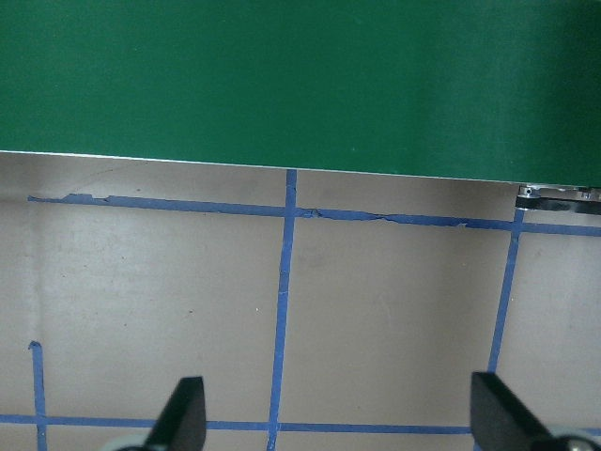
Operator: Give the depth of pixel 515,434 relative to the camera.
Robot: 0.114 m
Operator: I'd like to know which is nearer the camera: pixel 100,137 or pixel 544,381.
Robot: pixel 100,137
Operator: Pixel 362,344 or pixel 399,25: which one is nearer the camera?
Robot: pixel 399,25
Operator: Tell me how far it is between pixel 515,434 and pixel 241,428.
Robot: 0.416 m
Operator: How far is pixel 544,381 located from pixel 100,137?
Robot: 0.516 m
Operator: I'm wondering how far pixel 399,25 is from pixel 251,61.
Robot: 0.119 m
